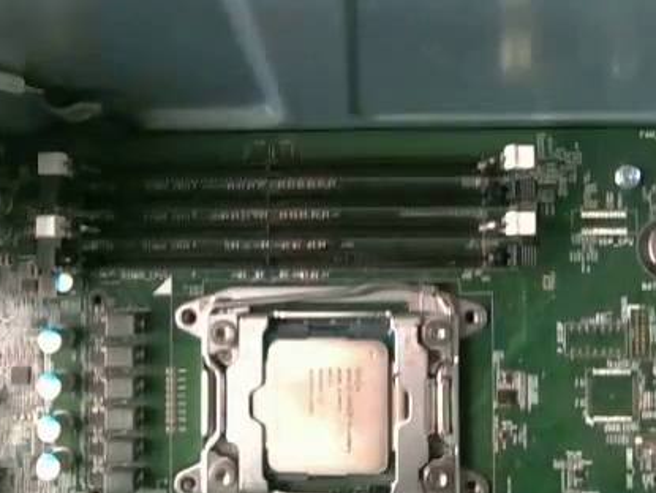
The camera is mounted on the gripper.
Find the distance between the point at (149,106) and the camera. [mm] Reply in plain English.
The z-distance from the camera to the point at (149,106) is 205 millimetres.
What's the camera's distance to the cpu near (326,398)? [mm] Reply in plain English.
From the lens, the cpu near (326,398) is about 198 millimetres away.
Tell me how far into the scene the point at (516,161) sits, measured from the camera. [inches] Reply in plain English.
The distance between the lens and the point at (516,161) is 7.6 inches.
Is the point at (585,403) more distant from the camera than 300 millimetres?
No
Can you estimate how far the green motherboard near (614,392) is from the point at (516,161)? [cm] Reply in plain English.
The direct distance between the point at (516,161) and the green motherboard near (614,392) works out to 8.3 centimetres.
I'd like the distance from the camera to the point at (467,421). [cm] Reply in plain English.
Measured from the camera, the point at (467,421) is 20.4 centimetres away.
